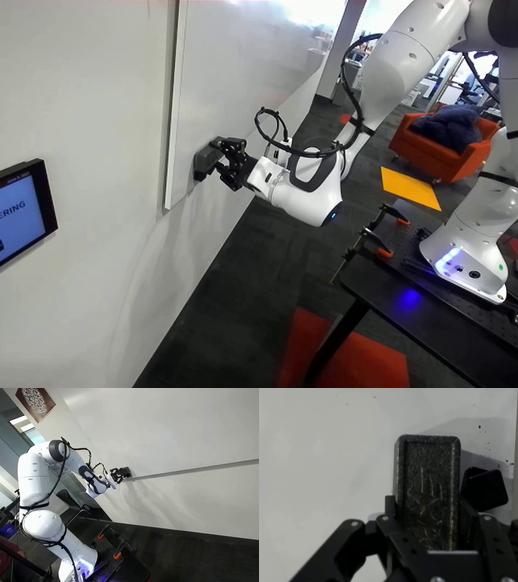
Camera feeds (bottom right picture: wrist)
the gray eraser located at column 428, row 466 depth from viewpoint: 0.152 meters
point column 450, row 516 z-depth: 0.150 meters
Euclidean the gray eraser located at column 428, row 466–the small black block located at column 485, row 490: 0.060 meters
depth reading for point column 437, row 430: 0.189 meters
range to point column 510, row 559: 0.082 meters
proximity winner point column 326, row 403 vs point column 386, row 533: point column 386, row 533
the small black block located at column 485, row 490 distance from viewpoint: 0.172 meters
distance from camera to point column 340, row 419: 0.177 meters
